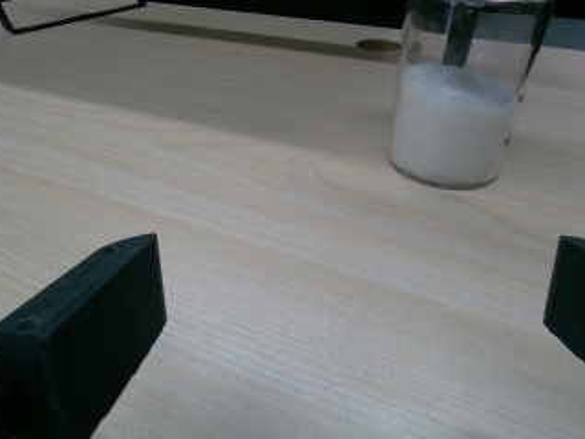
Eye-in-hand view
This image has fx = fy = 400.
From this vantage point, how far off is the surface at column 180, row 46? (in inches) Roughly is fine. 16 in
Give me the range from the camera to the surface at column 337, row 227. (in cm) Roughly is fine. 17 cm
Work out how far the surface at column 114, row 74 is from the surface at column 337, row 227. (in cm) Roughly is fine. 27 cm
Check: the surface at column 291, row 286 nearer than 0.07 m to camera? nope
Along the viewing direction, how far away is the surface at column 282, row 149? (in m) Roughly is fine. 0.23 m
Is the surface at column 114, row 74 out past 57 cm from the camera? nope
